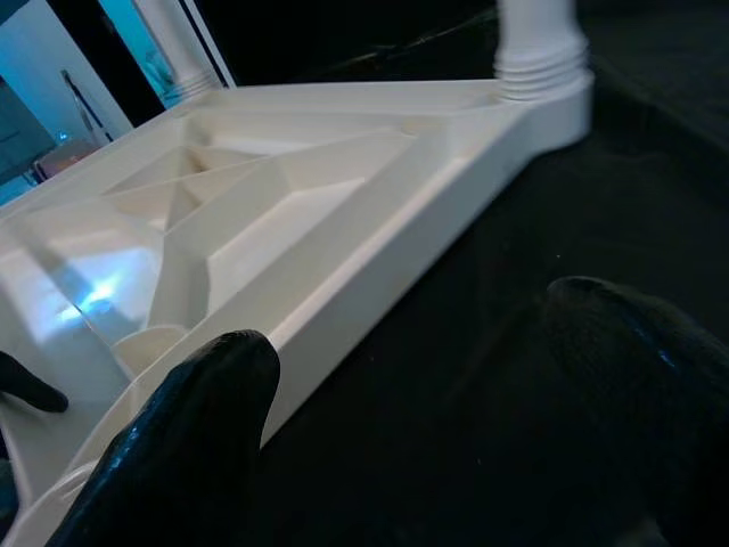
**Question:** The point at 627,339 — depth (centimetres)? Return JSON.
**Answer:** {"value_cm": 7.6}

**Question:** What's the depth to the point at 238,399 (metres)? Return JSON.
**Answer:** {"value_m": 0.082}

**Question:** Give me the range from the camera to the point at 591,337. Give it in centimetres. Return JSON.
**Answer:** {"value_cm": 8.5}

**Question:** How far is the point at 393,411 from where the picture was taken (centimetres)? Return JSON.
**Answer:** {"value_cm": 18.9}

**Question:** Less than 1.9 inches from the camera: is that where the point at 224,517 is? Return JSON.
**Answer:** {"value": false}

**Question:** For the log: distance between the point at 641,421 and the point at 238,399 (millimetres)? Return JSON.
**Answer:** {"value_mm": 67}

